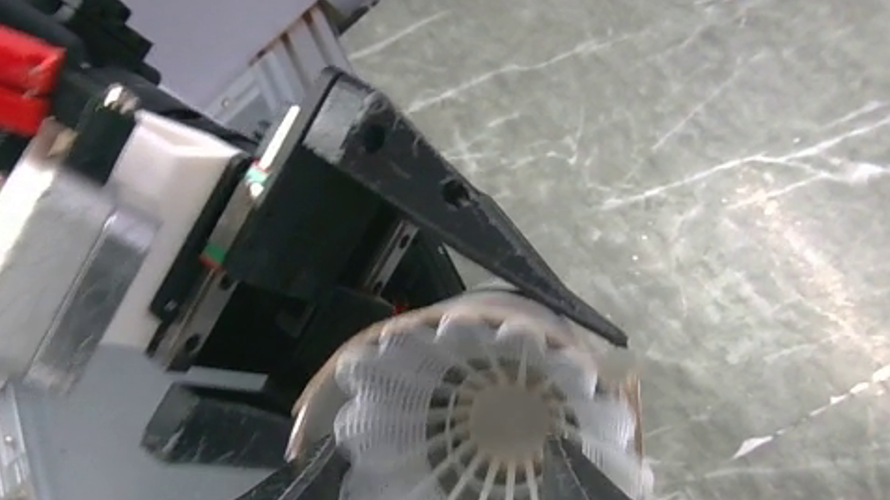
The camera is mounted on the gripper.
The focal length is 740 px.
> How far in front of the tool tip does the white lattice shuttlecock sit along the gripper's pointing direction, ignoring sideways offset? (in mm) Digits only.
13
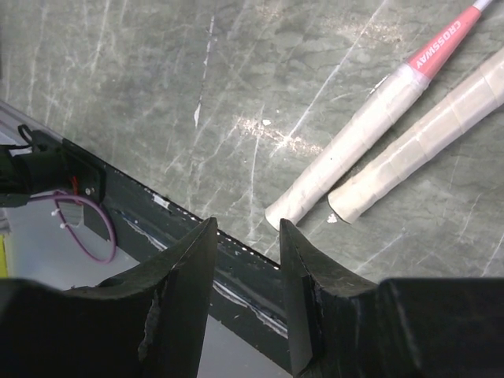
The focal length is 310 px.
> How far in front of the tool tip does the pink cover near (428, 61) sit along the gripper's pointing direction, ignoring sideways offset? (in mm) Digits only.
106
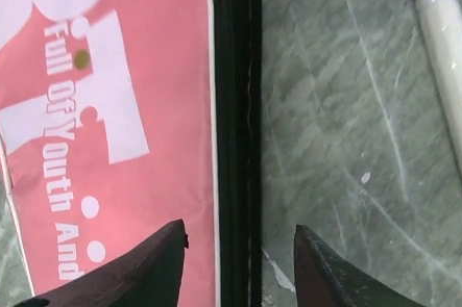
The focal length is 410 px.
> How far in front of the tool tip does the pink cover near (86, 23) sit along the gripper's pointing direction, ignoring sideways offset? (in mm) Digits only.
144
